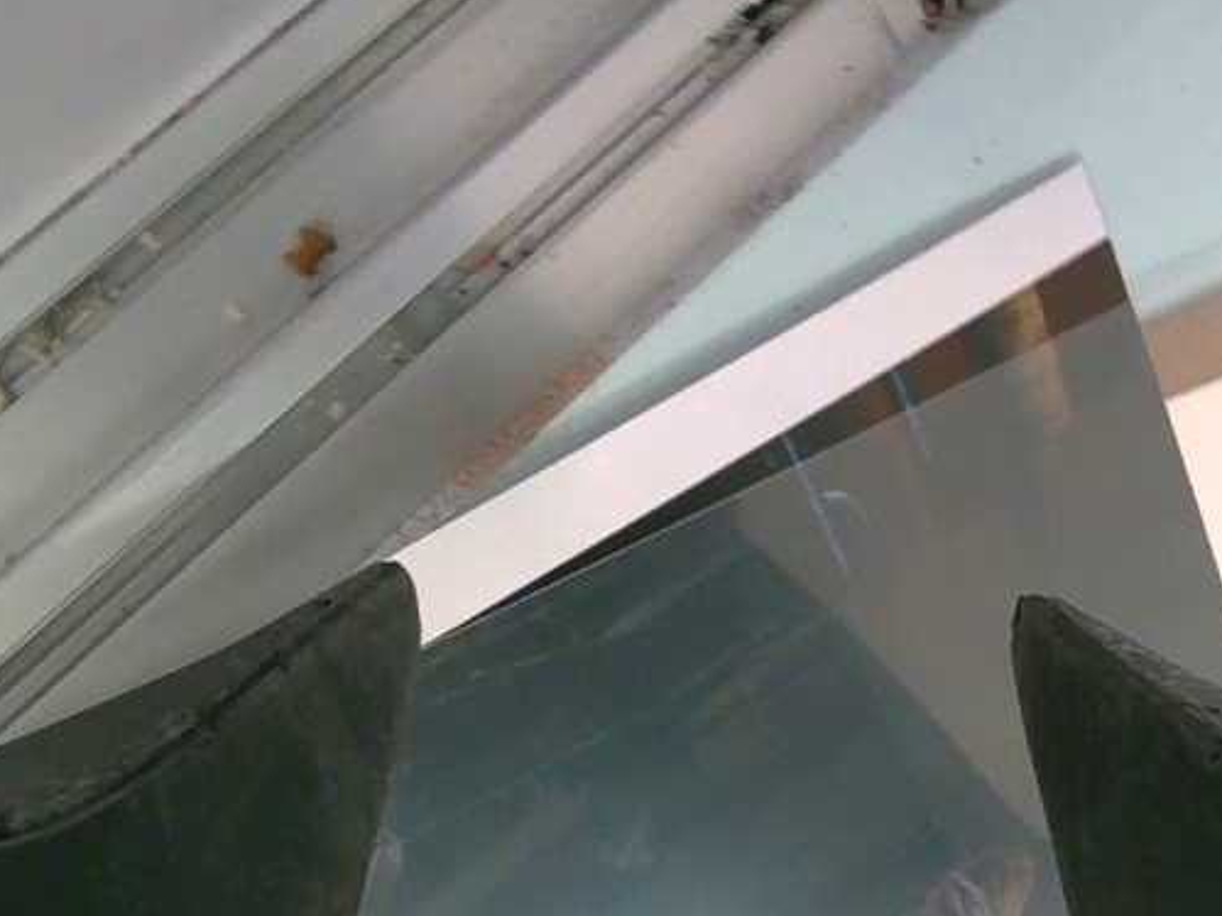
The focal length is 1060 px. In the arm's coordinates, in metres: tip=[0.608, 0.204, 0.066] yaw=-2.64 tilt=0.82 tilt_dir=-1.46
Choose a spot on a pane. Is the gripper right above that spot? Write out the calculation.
Pane: pixel (713, 846)
Spot straight below the gripper: (616, 563)
Gap right in the image ≈ 0.019 m
Gap up in the image ≈ -0.058 m
Image right, in the arm's axes = (cos(yaw), sin(yaw)) = (cos(-2.64), sin(-2.64)) = (-0.877, -0.481)
Image up, in the arm's axes = (-sin(yaw), cos(yaw)) = (0.481, -0.877)
Move = gap right × image right + gap up × image up = 0.019 × (-0.877, -0.481) + (-0.058) × (0.481, -0.877) = (-0.045, 0.042) m
Goal = tip + move = (0.608, 0.204) + (-0.045, 0.042) = (0.563, 0.246) m
Distance to move = √((-0.045)² + 0.042²) = 0.062 m
Lined up (within 0.02 m)? 0.062 ≥ 0.02, so no
